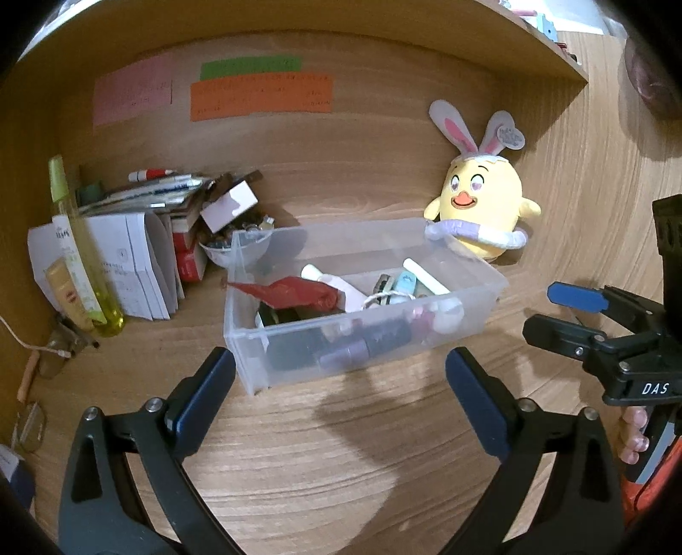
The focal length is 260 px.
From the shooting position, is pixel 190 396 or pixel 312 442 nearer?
pixel 190 396

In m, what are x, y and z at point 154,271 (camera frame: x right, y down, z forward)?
(-0.195, -0.006, 0.224)

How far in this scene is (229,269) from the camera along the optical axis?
0.21 metres

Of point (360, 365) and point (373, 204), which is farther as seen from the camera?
point (373, 204)

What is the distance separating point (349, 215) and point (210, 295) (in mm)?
258

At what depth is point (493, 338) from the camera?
0.854ft

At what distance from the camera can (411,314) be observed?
0.20 meters

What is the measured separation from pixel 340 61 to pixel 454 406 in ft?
1.48

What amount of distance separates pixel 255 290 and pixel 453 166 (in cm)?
37.3

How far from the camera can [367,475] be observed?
14.6 cm

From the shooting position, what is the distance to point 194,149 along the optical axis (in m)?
0.30

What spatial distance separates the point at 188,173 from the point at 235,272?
0.745ft

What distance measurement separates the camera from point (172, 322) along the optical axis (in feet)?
0.85

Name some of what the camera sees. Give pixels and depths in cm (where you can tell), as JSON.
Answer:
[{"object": "red packet", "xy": [294, 295]}, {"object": "clear plastic bin", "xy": [468, 308]}, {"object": "yellow plush chick", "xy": [481, 204], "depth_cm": 33.7}, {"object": "small bowl", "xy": [221, 251], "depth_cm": 29.7}, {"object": "yellow-green bottle", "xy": [81, 257]}]

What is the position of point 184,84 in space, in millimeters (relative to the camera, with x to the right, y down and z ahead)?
(-221, -270, 245)

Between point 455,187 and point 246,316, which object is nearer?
point 246,316

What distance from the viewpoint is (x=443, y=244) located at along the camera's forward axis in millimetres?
321

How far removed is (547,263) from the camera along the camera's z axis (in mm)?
341
